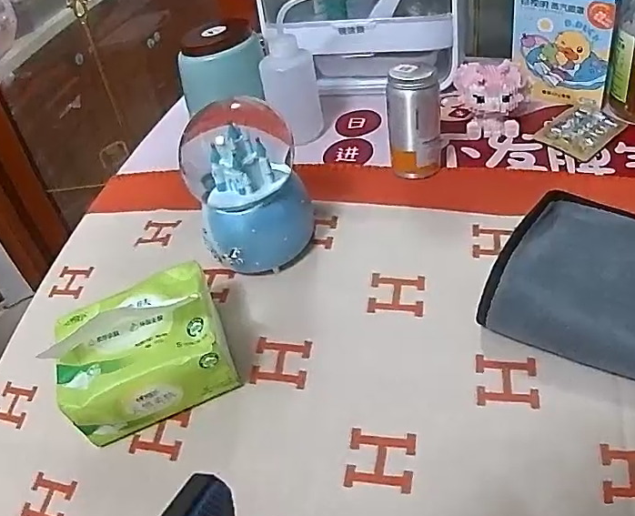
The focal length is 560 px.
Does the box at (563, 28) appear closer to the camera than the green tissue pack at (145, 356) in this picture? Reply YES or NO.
NO
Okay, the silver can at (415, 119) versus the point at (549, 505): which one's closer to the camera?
The point at (549, 505)
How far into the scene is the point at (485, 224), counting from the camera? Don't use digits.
Fifty-one centimetres
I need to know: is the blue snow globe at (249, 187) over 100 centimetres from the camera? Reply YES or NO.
NO
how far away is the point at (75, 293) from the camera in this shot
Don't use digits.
Fifty-five centimetres
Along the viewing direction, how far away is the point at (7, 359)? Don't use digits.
Fifty-one centimetres
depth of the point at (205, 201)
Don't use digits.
Forty-seven centimetres
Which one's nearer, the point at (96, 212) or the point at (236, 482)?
The point at (236, 482)
